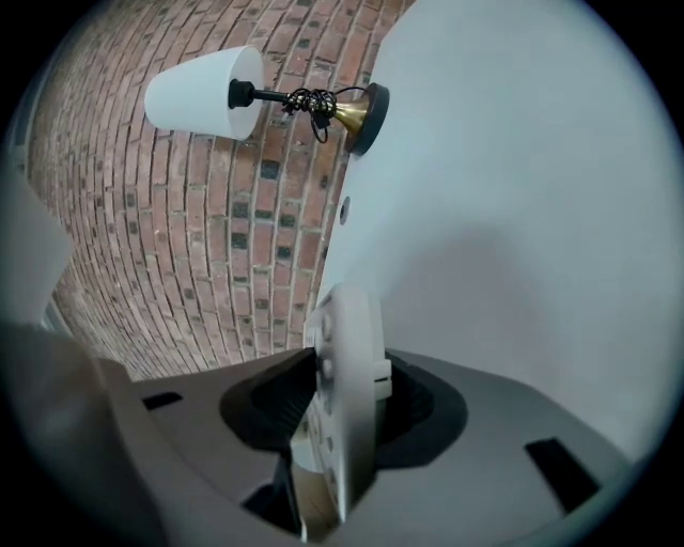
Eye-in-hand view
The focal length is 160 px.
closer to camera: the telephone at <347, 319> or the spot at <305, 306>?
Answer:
telephone at <347, 319>
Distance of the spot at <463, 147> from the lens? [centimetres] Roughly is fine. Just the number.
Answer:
8
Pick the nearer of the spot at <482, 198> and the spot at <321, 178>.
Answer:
spot at <482, 198>
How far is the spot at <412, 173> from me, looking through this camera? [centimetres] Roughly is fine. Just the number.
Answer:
13
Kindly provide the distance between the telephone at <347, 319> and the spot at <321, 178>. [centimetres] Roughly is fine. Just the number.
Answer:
36
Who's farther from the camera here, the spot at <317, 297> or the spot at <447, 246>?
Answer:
spot at <317, 297>
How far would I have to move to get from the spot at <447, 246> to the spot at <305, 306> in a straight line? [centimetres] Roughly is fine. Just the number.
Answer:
45
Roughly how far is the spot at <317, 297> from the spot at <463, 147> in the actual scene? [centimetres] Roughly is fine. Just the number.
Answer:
45
